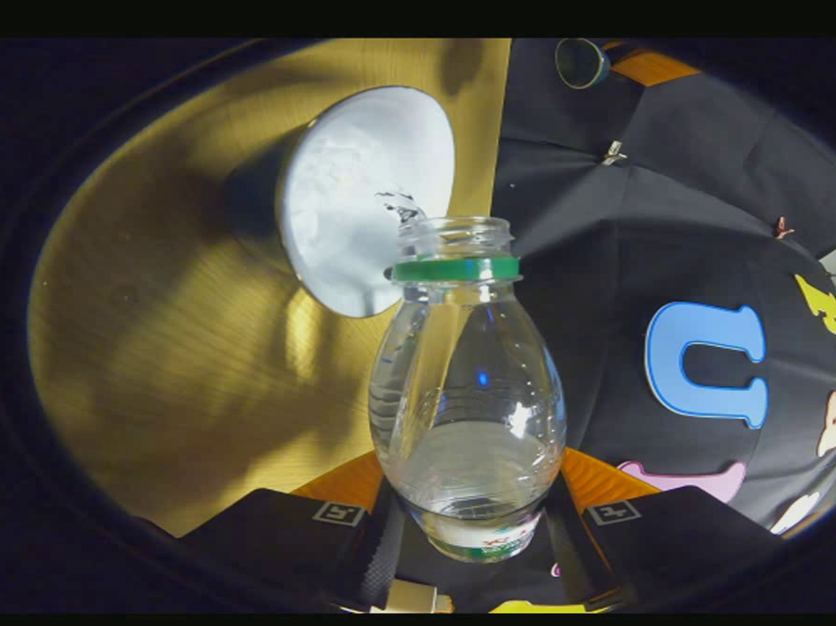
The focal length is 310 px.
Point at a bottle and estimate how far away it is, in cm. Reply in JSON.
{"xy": [465, 395], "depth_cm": 8.4}
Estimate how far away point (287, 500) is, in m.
0.076
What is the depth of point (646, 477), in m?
0.442
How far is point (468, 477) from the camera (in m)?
0.089
